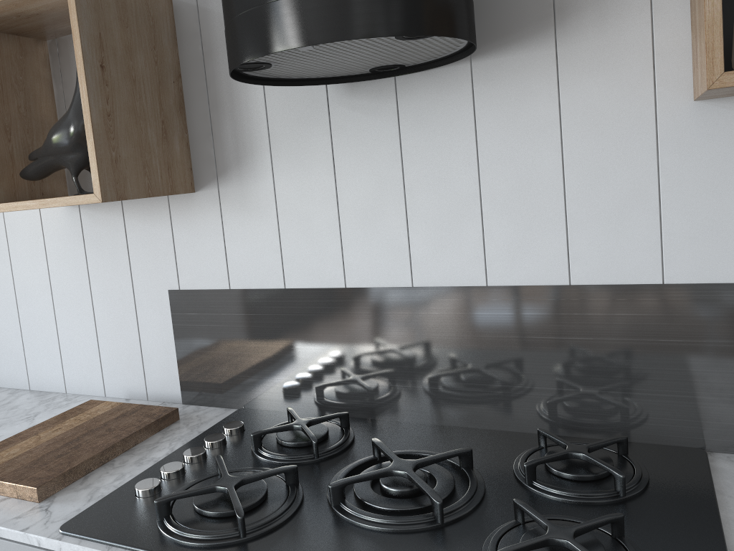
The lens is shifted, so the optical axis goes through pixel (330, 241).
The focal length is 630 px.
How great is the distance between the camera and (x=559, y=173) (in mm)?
1152

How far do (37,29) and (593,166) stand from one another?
4.32 ft

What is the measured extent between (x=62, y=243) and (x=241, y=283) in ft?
1.93

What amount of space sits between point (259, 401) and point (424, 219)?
23.9 inches

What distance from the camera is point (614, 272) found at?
1134mm

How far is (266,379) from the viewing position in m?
1.50

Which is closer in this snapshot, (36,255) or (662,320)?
(662,320)

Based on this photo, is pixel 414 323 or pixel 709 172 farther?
pixel 414 323

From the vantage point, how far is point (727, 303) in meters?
1.06

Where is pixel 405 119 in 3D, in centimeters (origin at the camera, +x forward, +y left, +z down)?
(127, -15, -24)

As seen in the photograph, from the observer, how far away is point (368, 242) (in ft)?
4.39

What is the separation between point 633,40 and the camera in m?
1.07

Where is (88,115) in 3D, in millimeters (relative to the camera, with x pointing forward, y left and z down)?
(1243, 475, -246)

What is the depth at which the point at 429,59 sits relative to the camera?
118cm

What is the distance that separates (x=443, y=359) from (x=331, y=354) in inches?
10.1

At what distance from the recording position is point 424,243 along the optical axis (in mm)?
1283

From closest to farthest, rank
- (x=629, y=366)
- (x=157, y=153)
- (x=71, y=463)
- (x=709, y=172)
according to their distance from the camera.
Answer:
(x=709, y=172) < (x=629, y=366) < (x=71, y=463) < (x=157, y=153)

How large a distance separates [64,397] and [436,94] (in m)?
1.32

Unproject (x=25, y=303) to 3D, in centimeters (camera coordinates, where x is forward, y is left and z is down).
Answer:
(184, 89, 18)

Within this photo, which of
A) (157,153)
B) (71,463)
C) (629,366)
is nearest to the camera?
(629,366)

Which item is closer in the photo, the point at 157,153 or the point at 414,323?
the point at 414,323

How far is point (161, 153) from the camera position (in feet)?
4.65

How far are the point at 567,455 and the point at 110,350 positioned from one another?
47.0 inches
